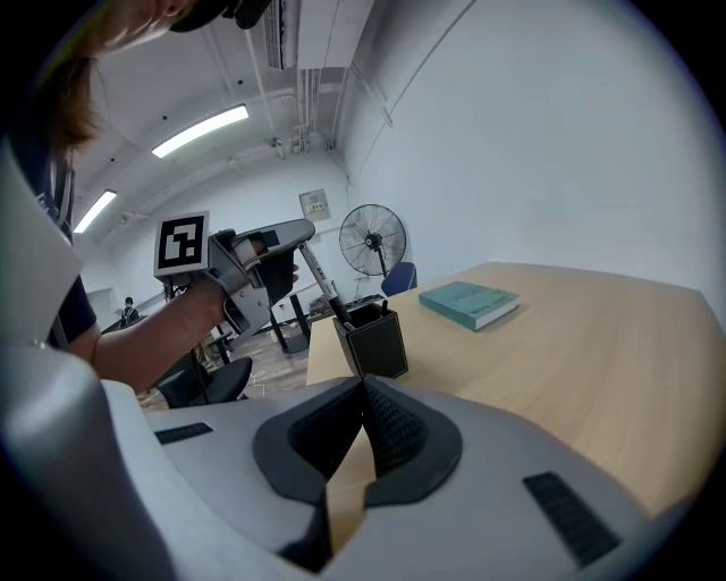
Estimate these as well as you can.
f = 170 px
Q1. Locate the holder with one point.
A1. (377, 340)

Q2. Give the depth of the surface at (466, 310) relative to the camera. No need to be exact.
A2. The surface at (466, 310) sits about 0.36 metres away.

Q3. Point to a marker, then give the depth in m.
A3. (321, 280), 0.23 metres

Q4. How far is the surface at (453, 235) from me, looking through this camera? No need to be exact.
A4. 1.07 metres, roughly.

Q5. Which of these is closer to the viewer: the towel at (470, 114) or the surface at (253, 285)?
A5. I can't tell, because I don't see any towel.

